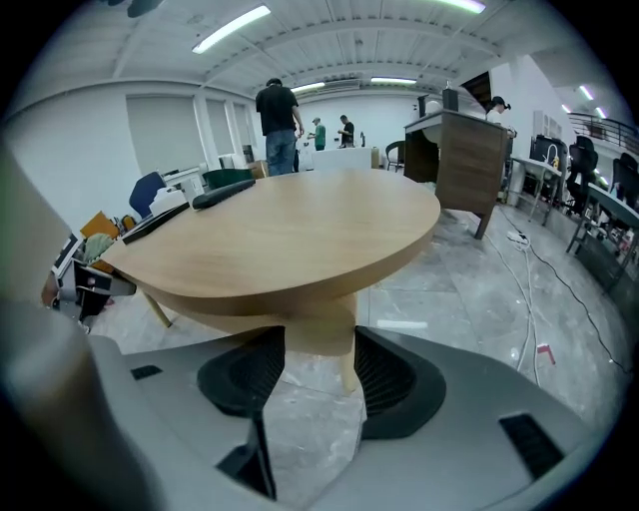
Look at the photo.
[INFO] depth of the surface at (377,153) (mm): 3913
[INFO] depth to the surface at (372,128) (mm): 3664
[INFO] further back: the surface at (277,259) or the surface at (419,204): surface at (419,204)
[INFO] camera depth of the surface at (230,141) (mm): 3065
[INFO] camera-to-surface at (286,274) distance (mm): 64
